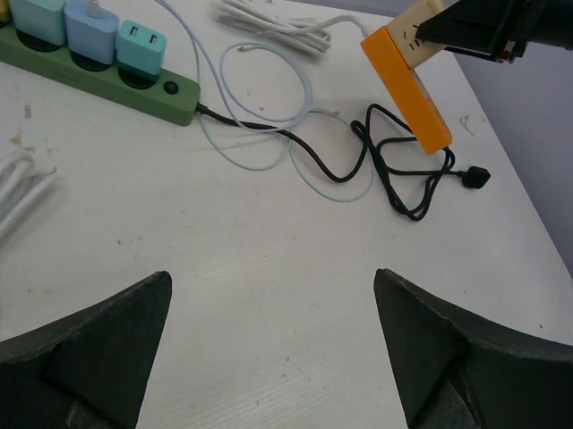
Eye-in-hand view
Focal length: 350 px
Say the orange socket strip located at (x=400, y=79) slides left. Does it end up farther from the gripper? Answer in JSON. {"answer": false}
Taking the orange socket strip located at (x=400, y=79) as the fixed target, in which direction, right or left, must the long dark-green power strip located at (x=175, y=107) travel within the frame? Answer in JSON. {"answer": "right"}
